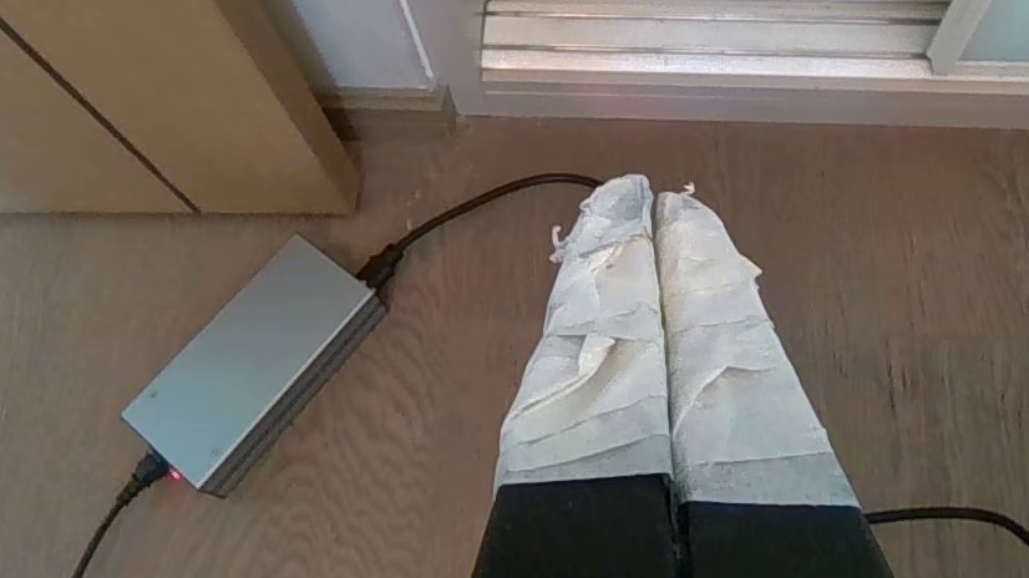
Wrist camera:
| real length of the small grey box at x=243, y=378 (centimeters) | 20.6 |
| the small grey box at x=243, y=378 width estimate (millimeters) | 109 |
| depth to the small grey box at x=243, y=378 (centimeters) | 68.4 |
